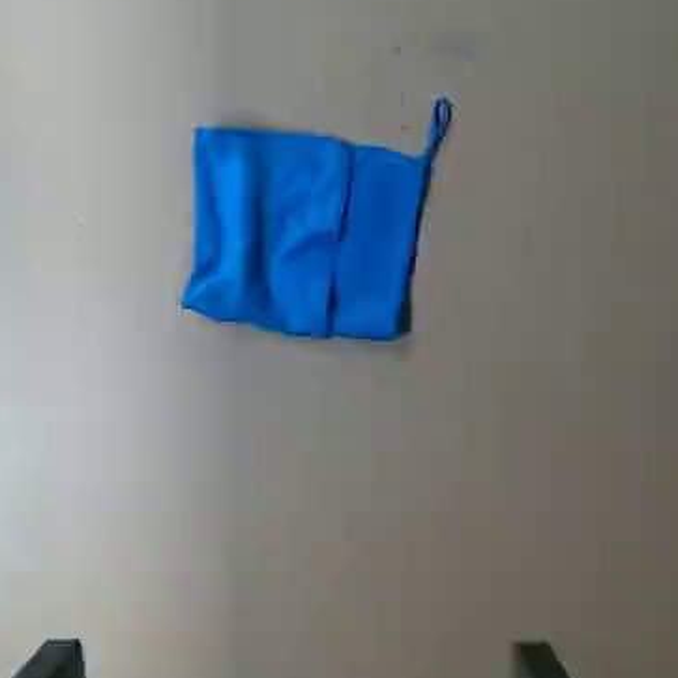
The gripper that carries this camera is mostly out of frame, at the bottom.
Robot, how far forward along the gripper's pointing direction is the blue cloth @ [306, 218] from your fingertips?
Roughly 0.415 metres.
